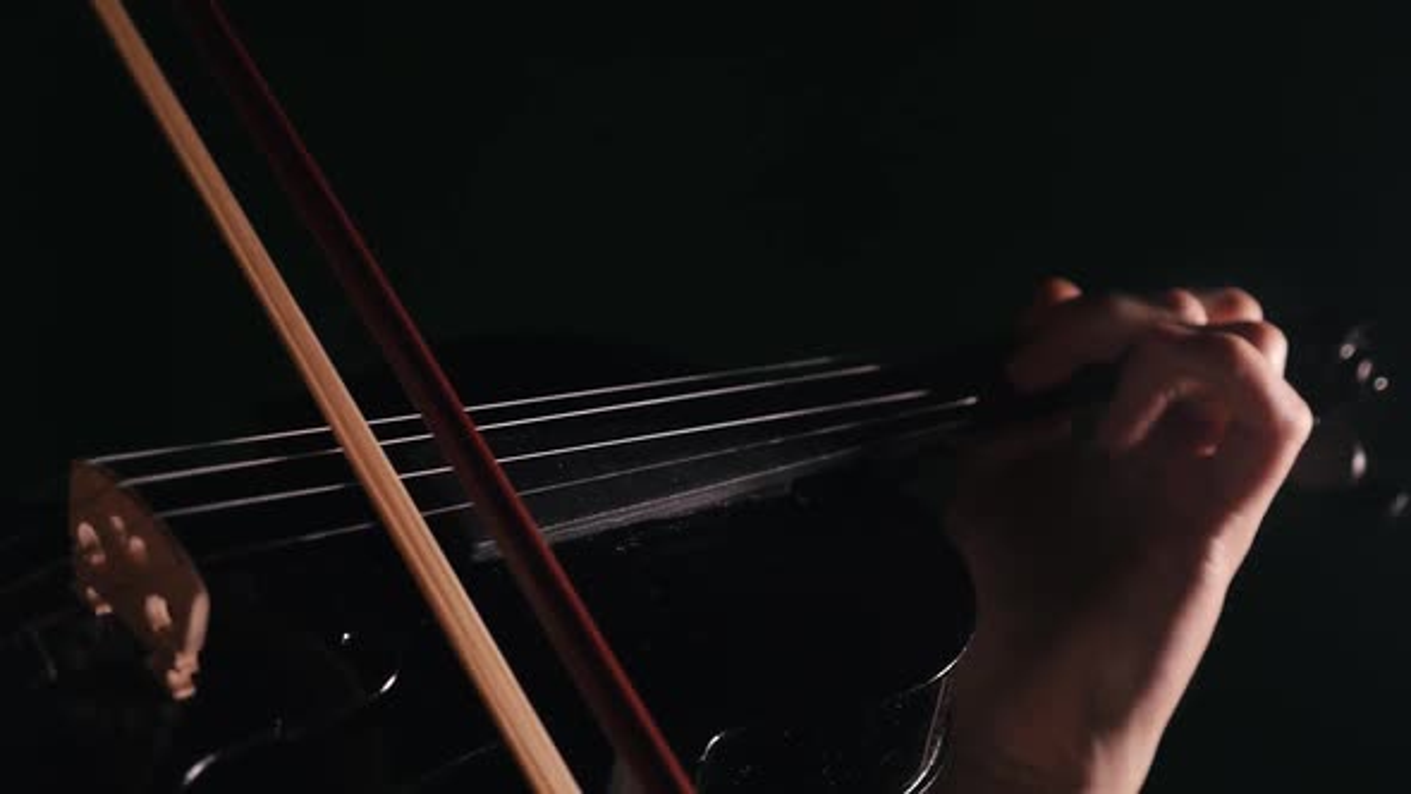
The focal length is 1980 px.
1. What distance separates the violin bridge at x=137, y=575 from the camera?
12.0in.
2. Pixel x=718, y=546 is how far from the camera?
16.4in.
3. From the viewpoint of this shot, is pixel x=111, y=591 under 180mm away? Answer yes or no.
No.
